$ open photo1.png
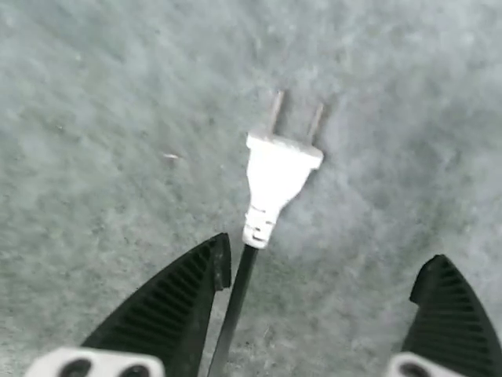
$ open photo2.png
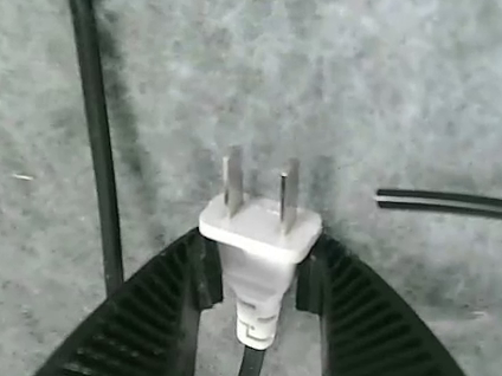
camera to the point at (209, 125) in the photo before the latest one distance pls Close to 0.118 m.
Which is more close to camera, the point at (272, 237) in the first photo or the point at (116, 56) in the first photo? Looks like the point at (116, 56) in the first photo.
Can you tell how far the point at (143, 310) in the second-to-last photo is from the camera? Depth: 0.089 m.
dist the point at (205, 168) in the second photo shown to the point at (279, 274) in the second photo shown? I get 0.029 m.
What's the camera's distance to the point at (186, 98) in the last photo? Maybe 0.112 m.
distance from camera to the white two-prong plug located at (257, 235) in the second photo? The depth is 0.114 m.
